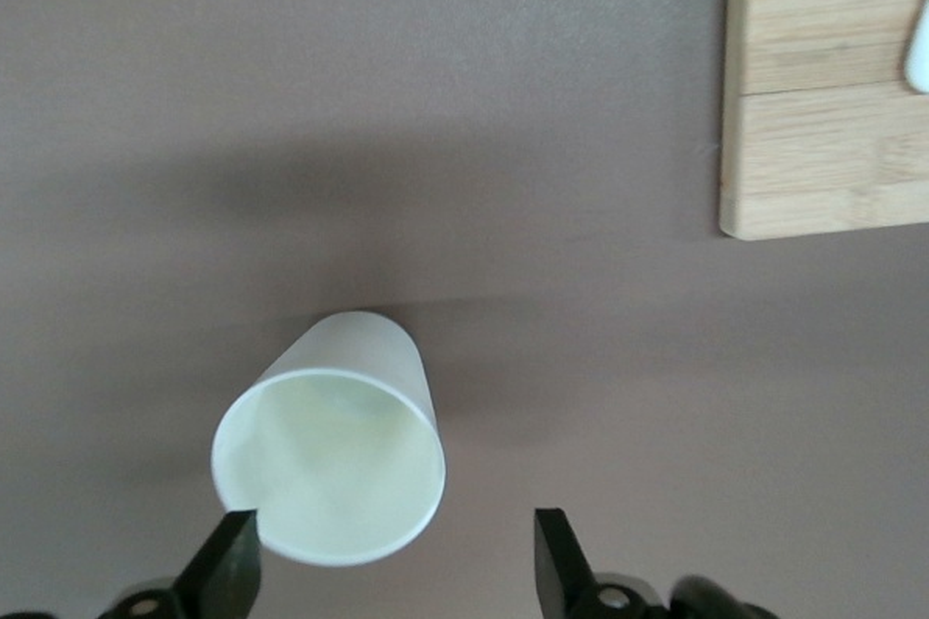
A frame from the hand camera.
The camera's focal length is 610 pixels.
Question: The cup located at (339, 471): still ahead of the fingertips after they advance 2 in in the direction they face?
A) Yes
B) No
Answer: A

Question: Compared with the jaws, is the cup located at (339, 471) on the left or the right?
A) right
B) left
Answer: B

